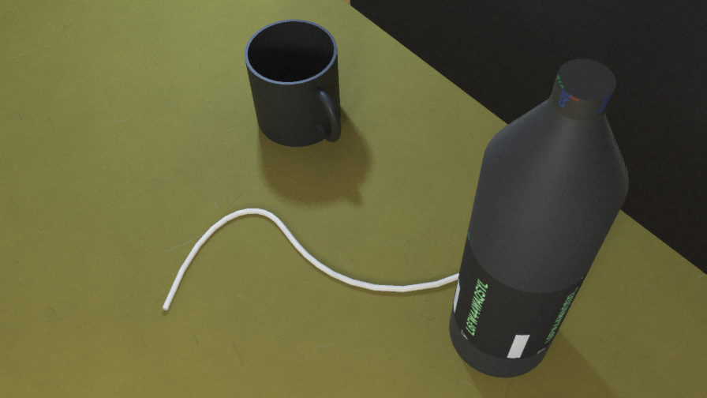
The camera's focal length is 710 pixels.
If I'm looking through this camera, how far away is the bottle at (537, 223) (meters)? Number only. 0.409
If I'm looking through this camera, how far away is the mug at (297, 101) (meters)? Number only. 0.690
If I'm looking through this camera, how far away is point (549, 175) (meters)? Number only. 0.395
If I'm looking through this camera, how far away is point (264, 102) (meters)? Number only. 0.704
If I'm looking through this camera, how far away is point (235, 91) (meters)? Number only. 0.795
If I'm looking through this camera, how far away is point (334, 100) (meters)? Number only. 0.725
What's the 3D distance the mug at (297, 101) to the bottle at (537, 223) (meters)? Number only. 0.342
Hey, which is nearer the camera, point (211, 325) or point (505, 129)? point (505, 129)
